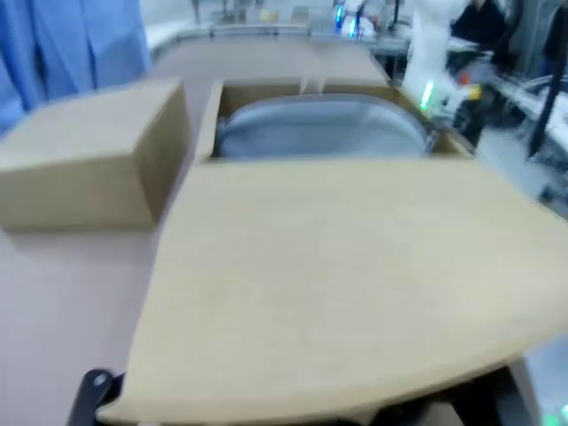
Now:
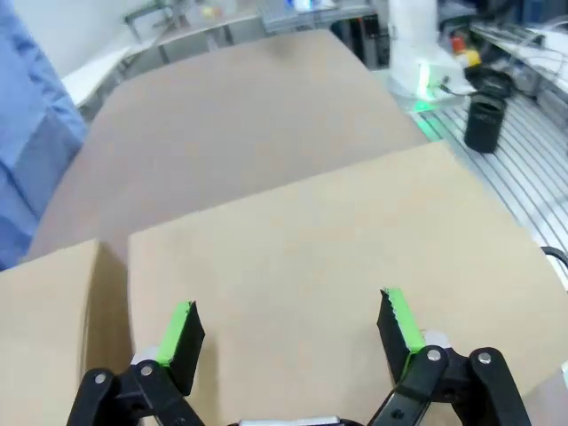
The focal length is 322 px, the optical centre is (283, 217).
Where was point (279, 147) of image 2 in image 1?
hidden
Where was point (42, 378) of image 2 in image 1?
[126, 117]
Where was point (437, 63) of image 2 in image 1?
[440, 87]
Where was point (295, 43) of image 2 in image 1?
[332, 46]
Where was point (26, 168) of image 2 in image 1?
[108, 61]
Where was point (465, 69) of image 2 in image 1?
[464, 101]
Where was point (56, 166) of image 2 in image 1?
[127, 72]
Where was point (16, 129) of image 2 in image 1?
[110, 31]
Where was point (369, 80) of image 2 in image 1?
[379, 75]
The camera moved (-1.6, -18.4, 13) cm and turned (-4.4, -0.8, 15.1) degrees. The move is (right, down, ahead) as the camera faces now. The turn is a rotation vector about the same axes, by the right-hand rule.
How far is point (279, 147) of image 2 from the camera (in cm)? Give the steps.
Same point in image 1: hidden, so can't triangulate
Depth by eye ~ 40.1 cm
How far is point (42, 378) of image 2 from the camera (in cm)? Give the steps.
Same point in image 1: (126, 117)
Lens distortion: too large to triangulate
Depth by eye ~ 15.0 cm
